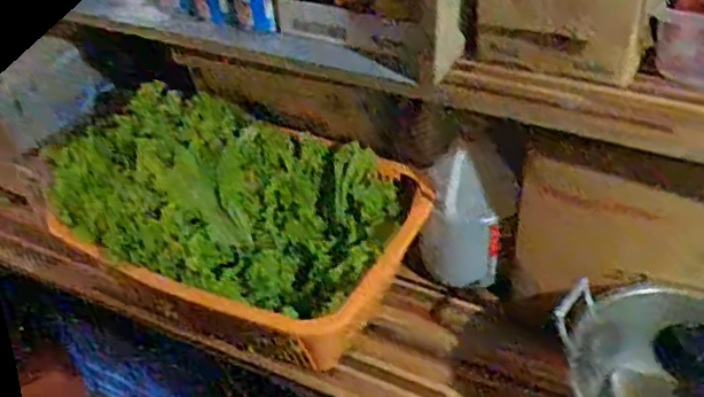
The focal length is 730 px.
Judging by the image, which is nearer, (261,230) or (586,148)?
(586,148)

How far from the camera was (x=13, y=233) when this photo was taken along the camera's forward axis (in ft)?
3.857

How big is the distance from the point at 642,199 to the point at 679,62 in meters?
0.165

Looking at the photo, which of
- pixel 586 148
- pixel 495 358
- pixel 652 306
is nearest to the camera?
pixel 586 148

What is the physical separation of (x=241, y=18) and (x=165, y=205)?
0.869 ft

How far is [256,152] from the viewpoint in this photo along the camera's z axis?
105.1 centimetres

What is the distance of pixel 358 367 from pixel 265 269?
0.626ft

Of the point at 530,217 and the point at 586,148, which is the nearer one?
the point at 586,148

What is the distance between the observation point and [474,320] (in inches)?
42.96

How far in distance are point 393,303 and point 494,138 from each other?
30.2cm

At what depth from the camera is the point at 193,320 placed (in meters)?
1.040

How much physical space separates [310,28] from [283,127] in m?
0.233

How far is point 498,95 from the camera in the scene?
873 mm

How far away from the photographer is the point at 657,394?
959 millimetres

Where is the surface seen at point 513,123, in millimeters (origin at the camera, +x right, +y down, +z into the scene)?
(202, -94, 912)

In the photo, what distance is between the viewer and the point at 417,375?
3.342ft

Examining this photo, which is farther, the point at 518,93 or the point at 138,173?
the point at 138,173

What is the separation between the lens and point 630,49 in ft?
2.799

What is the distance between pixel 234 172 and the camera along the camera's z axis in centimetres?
102.2

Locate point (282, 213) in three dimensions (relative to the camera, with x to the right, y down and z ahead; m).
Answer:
(-0.100, 0.022, 1.051)

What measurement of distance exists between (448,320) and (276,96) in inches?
16.59

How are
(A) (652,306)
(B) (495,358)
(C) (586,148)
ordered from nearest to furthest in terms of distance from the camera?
(C) (586,148) → (A) (652,306) → (B) (495,358)

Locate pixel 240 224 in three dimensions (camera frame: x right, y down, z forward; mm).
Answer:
(-153, 35, 998)
